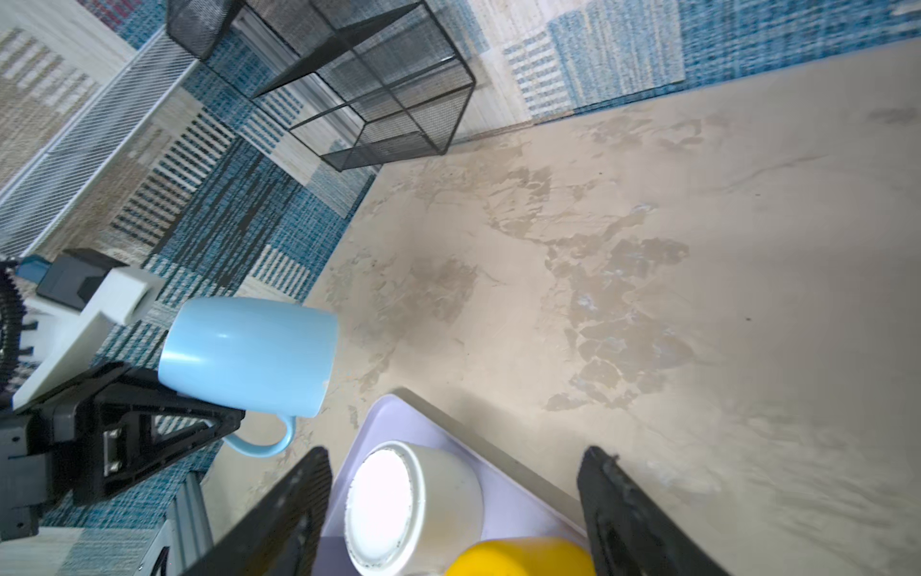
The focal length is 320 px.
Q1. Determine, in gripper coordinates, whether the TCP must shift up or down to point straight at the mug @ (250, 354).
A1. down

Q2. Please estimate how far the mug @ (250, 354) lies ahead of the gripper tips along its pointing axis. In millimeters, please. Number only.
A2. 122

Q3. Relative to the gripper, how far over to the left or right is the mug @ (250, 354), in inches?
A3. 5.6 to the left

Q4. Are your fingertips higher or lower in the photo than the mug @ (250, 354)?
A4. lower

